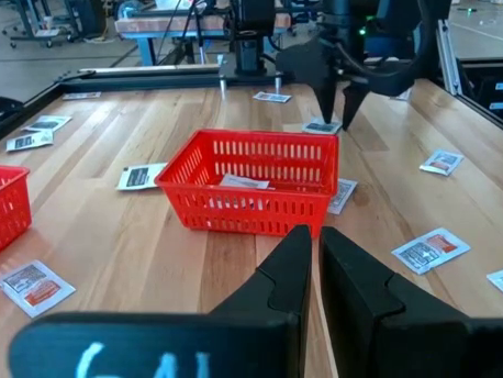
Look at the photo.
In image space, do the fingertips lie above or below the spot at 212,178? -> In the 2D image, the fingertips are below the spot at 212,178.
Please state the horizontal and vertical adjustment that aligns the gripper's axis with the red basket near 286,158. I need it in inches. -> Move 0.5 inches left and 2.1 inches down.
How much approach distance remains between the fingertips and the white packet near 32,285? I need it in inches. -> Looks like 5.4 inches.
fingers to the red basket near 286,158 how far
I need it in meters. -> I'd put it at 0.287 meters.
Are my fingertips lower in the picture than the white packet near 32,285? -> No.
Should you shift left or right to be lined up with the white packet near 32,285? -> I'd say left.
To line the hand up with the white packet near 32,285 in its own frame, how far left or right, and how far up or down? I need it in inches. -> It's 8.4 inches left and 4.6 inches down.
